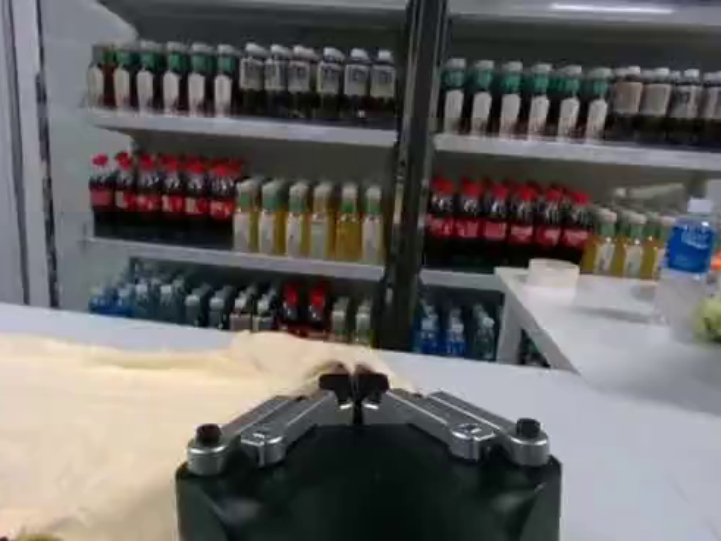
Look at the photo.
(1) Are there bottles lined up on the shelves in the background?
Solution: Yes, the shelves hold many rows of bottles.
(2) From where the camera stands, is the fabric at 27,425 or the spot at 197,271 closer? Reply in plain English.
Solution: Between the fabric at 27,425 and the spot at 197,271, the lens is nearest to the fabric at 27,425.
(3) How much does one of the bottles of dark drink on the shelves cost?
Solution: Can't tell from the photo.
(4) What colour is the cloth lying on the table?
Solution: The cloth is a pale cream or light yellow.
